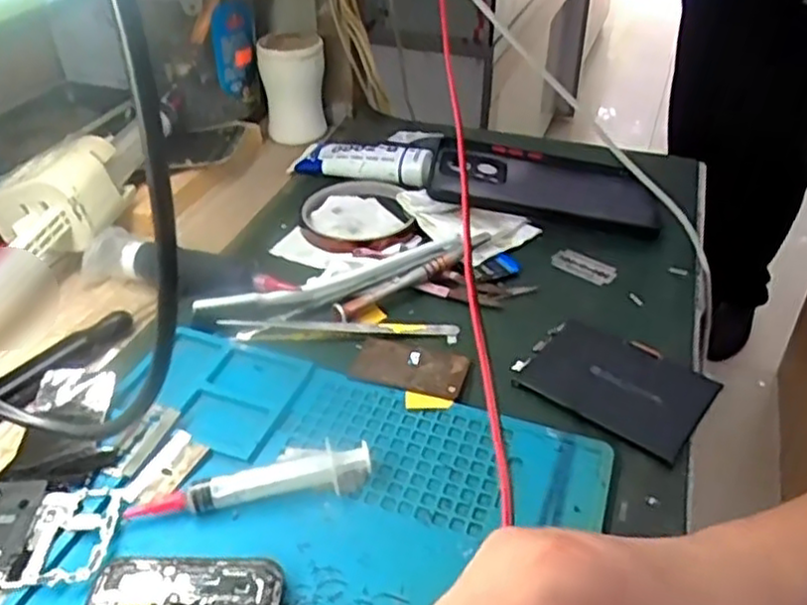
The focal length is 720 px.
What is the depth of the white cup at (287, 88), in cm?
61.6
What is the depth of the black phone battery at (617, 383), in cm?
37.1
